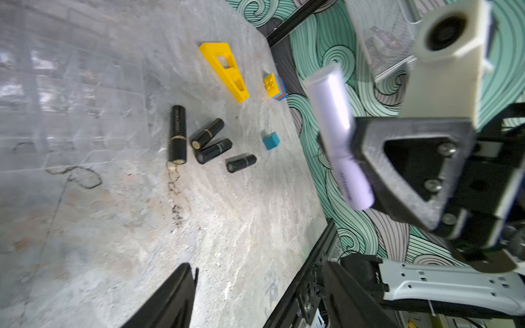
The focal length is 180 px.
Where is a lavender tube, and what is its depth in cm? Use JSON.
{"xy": [325, 85], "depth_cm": 8.6}
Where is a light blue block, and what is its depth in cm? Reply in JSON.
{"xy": [270, 140], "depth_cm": 46.4}
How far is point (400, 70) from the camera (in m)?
0.578
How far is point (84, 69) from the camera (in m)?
0.204
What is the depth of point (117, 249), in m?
0.180
